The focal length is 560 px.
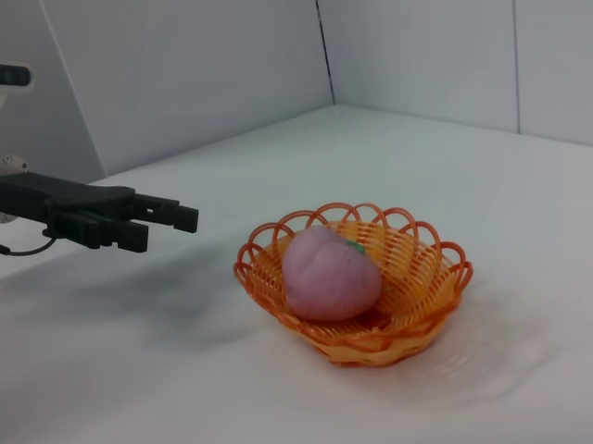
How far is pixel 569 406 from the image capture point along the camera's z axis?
27.0 centimetres

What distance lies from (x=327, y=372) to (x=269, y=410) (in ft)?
0.14

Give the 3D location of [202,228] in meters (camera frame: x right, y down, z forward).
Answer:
(-0.102, 0.006, 0.571)

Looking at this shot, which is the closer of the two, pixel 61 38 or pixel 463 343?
pixel 463 343

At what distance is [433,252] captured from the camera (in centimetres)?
35.6

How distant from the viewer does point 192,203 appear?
64.9 cm

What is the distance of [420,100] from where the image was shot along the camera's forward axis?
30.33 inches

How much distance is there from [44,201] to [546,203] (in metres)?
0.39

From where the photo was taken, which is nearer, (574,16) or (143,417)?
(143,417)

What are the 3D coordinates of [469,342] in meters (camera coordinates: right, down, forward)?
(0.097, 0.069, 0.327)

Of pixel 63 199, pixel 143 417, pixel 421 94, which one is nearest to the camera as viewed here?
pixel 143 417

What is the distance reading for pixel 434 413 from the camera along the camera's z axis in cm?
28.3

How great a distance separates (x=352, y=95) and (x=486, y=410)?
703 millimetres

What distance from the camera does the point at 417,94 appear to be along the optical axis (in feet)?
2.53

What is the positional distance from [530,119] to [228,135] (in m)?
0.47

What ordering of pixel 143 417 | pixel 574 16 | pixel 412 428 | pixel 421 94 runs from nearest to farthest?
1. pixel 412 428
2. pixel 143 417
3. pixel 574 16
4. pixel 421 94

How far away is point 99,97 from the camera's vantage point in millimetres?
810

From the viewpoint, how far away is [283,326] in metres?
0.38

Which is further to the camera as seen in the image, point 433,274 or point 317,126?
point 317,126

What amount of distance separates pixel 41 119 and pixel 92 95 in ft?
1.16

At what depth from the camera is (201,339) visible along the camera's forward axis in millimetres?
388

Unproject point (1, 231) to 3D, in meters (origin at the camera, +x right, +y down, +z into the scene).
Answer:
(-0.368, 0.010, 0.693)

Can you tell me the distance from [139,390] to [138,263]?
19.4cm
